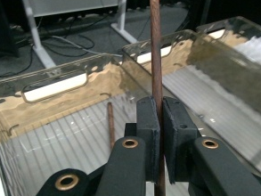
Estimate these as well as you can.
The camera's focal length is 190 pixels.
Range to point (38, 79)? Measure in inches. 9.5 inches
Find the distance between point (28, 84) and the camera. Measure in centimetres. 23.7 centimetres
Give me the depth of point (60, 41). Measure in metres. 1.614 metres
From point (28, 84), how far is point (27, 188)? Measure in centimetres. 11.7 centimetres
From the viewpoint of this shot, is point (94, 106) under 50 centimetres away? Yes
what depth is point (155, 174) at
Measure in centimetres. 7.7 centimetres
